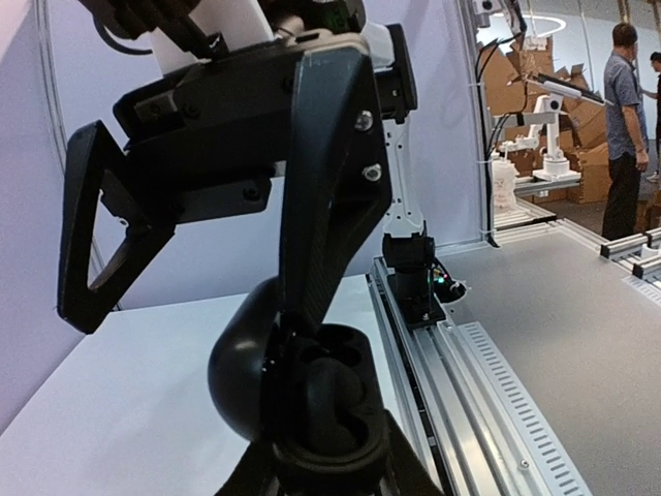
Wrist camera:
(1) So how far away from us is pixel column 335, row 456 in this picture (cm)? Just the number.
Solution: 5.7
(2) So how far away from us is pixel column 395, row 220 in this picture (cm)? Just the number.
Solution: 54.0
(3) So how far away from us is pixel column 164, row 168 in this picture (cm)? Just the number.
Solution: 14.3
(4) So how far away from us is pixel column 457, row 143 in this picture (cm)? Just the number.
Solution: 76.1
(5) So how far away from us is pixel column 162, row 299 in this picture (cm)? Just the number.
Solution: 86.4
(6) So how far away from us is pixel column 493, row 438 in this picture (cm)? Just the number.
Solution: 32.2
